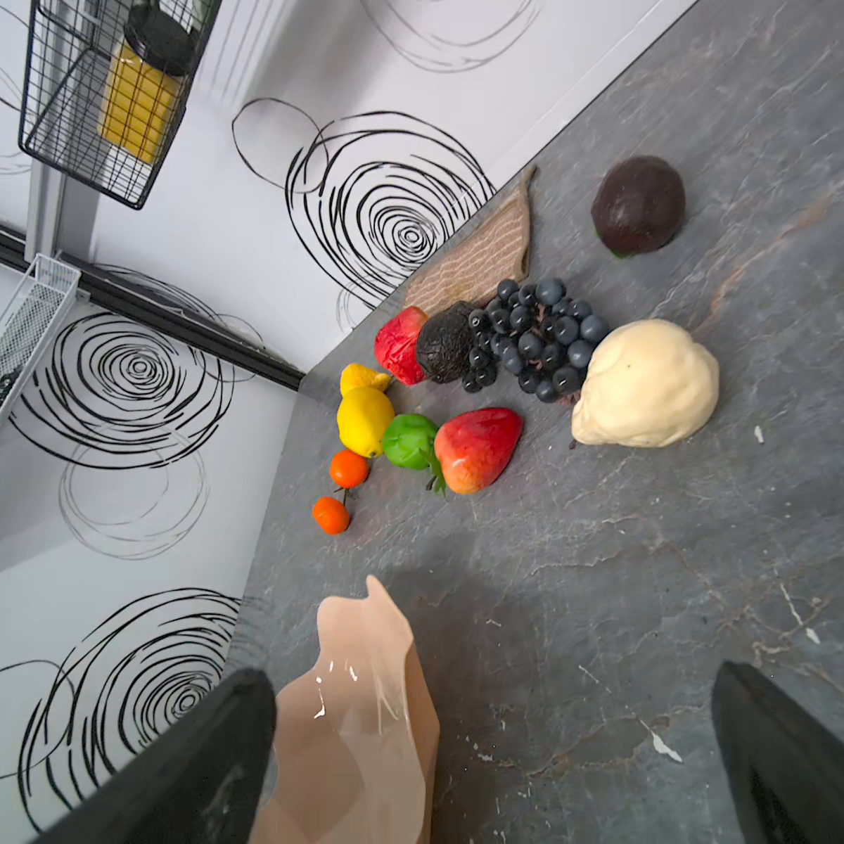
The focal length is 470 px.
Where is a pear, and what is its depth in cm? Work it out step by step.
Pixel: (645, 383)
Edges: (586, 379), (719, 387)
Size in the image = √((719 − 586)² + (387 − 379)²) = 133 px
Real size ≈ 6.8 cm
Distance = focal length × real size / size in the image = 470 × 6.8 / 133 = 24.0 cm
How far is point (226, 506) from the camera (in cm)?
82.2
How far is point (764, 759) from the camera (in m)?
0.08
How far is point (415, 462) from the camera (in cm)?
44.1
